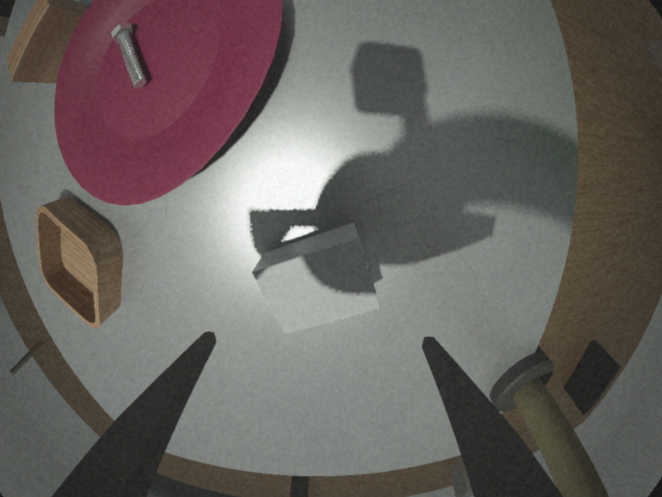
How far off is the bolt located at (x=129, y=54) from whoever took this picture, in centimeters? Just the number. 9.4
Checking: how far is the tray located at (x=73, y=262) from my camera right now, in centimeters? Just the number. 16.3
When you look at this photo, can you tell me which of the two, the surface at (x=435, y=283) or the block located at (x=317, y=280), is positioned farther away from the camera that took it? surface at (x=435, y=283)
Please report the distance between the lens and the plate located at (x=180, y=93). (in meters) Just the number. 0.119
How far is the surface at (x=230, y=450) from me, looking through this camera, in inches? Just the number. 11.0
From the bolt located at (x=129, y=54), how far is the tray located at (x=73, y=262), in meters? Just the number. 0.206
